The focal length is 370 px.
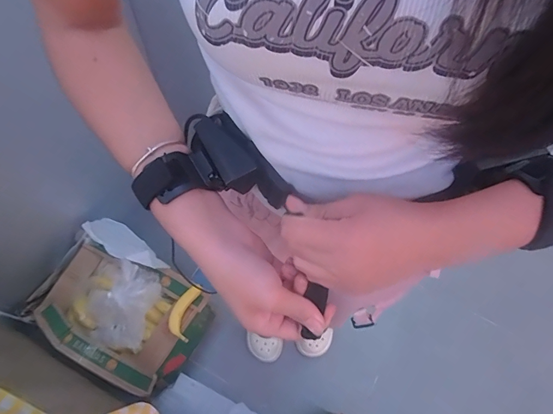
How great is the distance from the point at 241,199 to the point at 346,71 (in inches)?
8.55

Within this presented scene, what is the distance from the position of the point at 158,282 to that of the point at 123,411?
0.489 meters

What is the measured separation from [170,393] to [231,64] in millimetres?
1143

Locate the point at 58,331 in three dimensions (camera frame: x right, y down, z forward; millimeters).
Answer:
(-627, 358, 1078)

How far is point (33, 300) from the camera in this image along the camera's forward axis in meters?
1.133

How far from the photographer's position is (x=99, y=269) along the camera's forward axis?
1125mm

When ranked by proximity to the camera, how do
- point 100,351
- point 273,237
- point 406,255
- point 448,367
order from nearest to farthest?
1. point 406,255
2. point 273,237
3. point 100,351
4. point 448,367

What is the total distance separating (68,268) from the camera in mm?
1162

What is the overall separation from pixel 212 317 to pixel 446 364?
2.557 ft

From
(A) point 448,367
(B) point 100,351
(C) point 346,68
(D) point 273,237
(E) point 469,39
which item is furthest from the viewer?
(A) point 448,367

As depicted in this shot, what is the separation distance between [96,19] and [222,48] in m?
0.172

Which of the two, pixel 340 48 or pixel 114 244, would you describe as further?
pixel 114 244

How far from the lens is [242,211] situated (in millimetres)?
392

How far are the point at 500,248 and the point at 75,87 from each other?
1.138 ft

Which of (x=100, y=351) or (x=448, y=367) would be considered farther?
(x=448, y=367)

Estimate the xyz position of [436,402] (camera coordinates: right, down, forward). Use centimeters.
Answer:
(50.4, 61.7, 118.0)

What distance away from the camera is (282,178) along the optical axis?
1.067 ft

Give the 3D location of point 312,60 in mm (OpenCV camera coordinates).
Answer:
(18, -73, 188)

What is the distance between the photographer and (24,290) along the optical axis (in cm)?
110.7

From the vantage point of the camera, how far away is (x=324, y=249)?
25.6cm

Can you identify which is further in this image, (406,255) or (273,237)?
(273,237)

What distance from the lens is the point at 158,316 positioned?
1122 mm

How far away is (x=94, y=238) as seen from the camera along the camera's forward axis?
1137 mm
